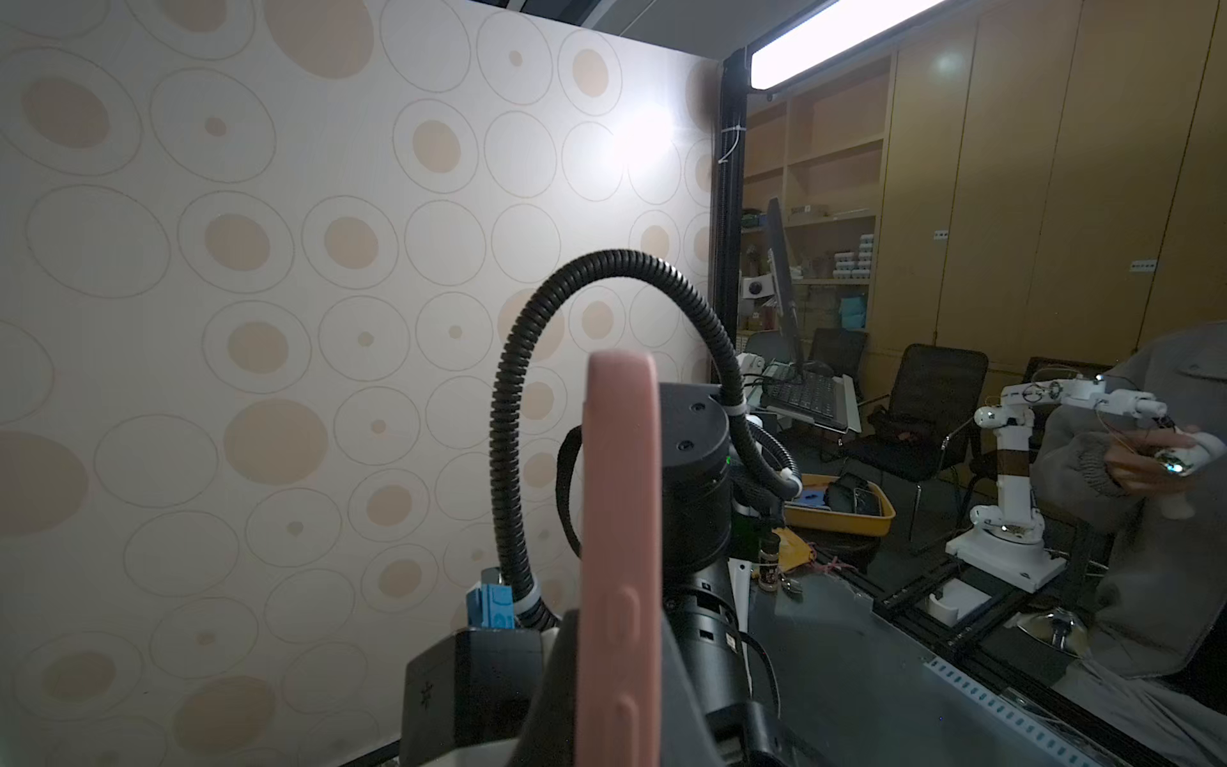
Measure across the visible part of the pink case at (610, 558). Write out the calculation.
Actual size ≈ 1.2 cm
Opposite edges: (582, 558), (660, 560)
Apparent size = sqrt((660 - 582)^2 + (560 - 558)^2) = 78 px
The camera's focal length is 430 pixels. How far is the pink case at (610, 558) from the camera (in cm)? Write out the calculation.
Depth = focal length * actual size / apparent size = 430 * 1.2 / 78 = 6.6 cm
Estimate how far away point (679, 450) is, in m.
0.189
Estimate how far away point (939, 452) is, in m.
2.265
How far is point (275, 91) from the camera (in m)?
0.478
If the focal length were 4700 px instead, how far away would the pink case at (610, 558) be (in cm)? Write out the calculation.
Depth = focal length * actual size / apparent size = 4700 * 1.2 / 78 = 72.3 cm
